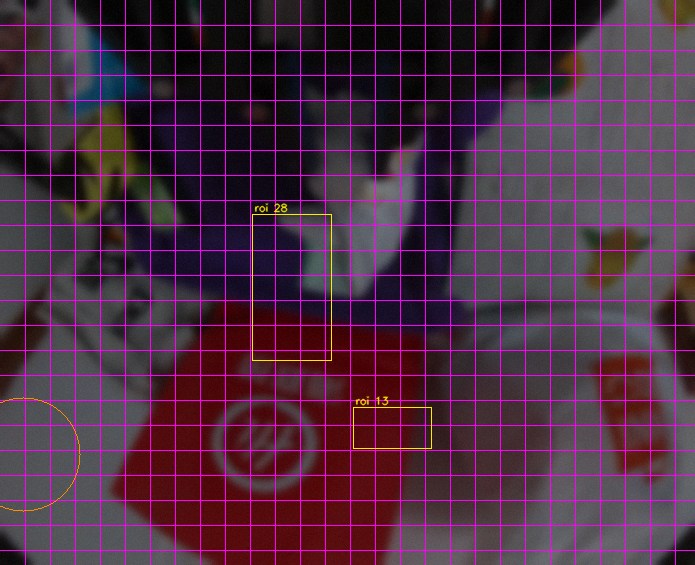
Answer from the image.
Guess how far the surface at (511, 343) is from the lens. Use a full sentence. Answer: The z-distance from the camera to the surface at (511, 343) is 22.1cm.
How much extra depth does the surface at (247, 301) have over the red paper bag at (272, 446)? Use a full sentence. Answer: The range offset of the surface at (247, 301) beyond the red paper bag at (272, 446) is 8.0cm.
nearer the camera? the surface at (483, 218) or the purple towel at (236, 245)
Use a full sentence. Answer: Of the surface at (483, 218) and the purple towel at (236, 245), the shallower in depth is the surface at (483, 218).
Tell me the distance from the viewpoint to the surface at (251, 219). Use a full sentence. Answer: The camera is separated from the surface at (251, 219) by 26.5cm.
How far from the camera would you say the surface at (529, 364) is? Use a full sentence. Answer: The depth of the surface at (529, 364) is 19.4cm.
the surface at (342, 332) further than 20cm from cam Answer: Yes
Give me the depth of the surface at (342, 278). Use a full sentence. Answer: In camera coordinates, the surface at (342, 278) has a depth of 25.6cm.
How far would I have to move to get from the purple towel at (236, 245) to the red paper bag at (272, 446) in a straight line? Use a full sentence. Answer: The purple towel at (236, 245) and the red paper bag at (272, 446) sit about 19.1cm from each other.
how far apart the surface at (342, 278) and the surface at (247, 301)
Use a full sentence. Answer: In the real scene, the surface at (342, 278) and the surface at (247, 301) are separated by 10.4cm, point to point.
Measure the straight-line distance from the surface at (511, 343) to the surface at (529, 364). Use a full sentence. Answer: The surface at (529, 364) lies at a distance from the surface at (511, 343) of about 2.9cm.
